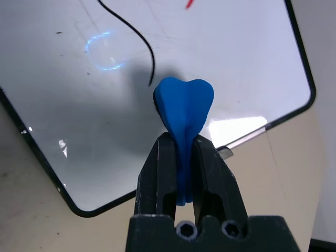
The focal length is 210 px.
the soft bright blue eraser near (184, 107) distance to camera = 116 mm
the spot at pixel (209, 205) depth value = 84 mm
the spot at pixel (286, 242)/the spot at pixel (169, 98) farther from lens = The spot at pixel (169, 98)
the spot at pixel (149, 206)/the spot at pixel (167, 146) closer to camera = The spot at pixel (149, 206)
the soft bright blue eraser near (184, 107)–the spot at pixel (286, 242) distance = 76 mm
